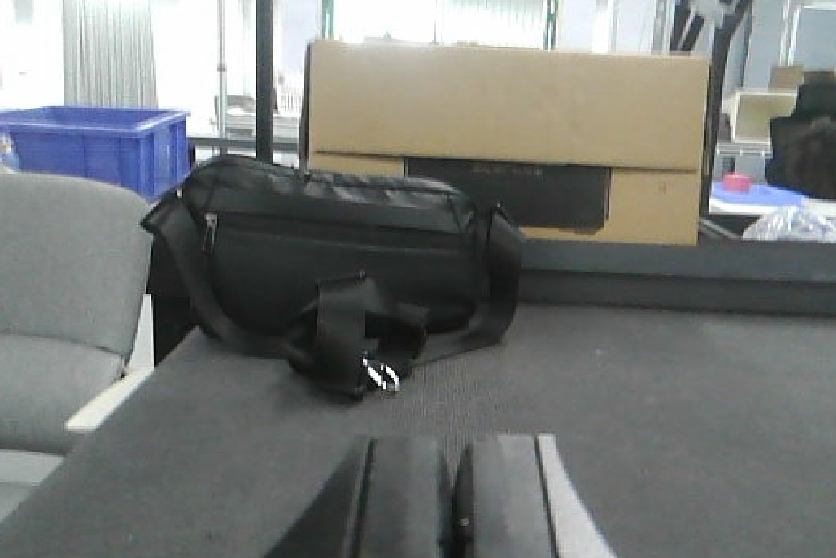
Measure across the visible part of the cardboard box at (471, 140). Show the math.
Actual size: about 44.4 cm
Opposite edges: (306, 133), (701, 151)
Apparent size = sqrt((701 - 306)^2 + (151 - 133)^2) = 395 px
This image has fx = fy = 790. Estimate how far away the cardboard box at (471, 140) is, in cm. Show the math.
Distance = focal length * actual size / apparent size = 790 * 44.4 / 395 = 88.8 cm
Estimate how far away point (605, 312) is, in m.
0.883
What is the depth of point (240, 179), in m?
0.732
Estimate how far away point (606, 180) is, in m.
0.897
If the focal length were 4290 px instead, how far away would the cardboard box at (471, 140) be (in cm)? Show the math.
Distance = focal length * actual size / apparent size = 4290 * 44.4 / 395 = 482.2 cm
